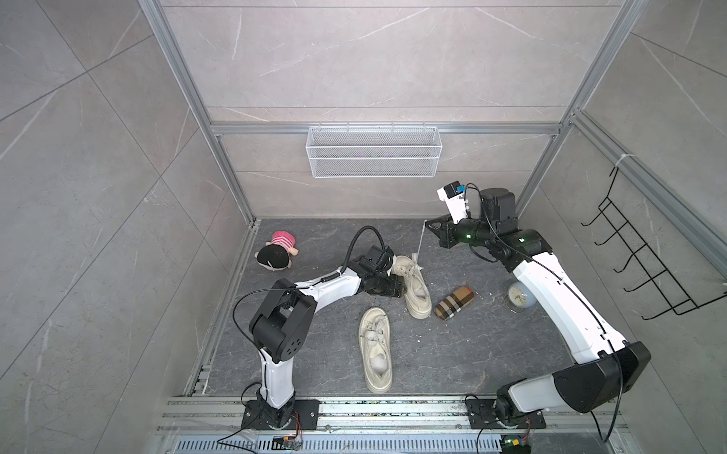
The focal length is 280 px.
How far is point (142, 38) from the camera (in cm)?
68.2
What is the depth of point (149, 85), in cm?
69.6
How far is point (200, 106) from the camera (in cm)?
86.4
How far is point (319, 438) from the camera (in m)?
0.725
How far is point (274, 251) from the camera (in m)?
0.999
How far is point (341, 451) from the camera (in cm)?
70.4
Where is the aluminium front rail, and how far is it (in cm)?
(191, 424), 74.4 cm
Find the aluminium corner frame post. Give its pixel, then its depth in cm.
(620, 22), 71.5 cm
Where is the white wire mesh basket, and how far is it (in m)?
(328, 157), 0.956 m
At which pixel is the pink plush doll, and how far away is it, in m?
(275, 254), 0.993 m
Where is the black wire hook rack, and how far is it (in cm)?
(680, 301), 59.2 cm
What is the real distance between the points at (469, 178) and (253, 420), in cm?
108.8
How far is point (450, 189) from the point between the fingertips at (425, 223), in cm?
13.7
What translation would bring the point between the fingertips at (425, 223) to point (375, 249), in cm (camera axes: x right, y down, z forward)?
-13.5, 6.9, 2.0
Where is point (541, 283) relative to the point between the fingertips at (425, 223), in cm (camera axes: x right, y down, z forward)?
14.9, 12.0, -25.7
